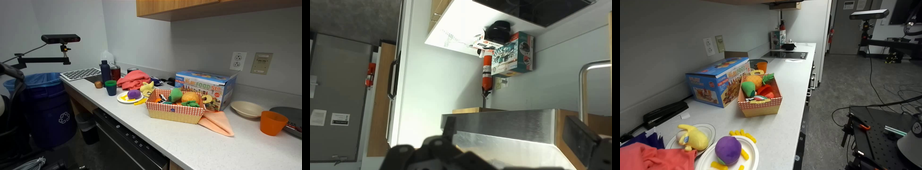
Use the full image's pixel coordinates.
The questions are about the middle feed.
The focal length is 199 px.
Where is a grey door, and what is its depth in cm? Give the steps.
Pixel: (342, 89)
Endpoints: (324, 162), (341, 38)
Apparent size = sqrt((341 - 324)^2 + (162 - 38)^2) = 125 px
Physical size: about 241.8 cm
Depth = focal length * physical size / apparent size = 199 * 241.8 / 125 = 384.9 cm
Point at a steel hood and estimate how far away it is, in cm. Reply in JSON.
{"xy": [496, 122], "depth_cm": 59.8}
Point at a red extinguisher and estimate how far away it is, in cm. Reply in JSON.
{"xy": [487, 79], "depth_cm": 172.2}
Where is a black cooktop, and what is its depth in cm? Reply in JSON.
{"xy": [534, 11], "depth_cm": 104.3}
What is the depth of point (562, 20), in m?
1.12
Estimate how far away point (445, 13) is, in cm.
114.9
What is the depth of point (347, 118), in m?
3.89
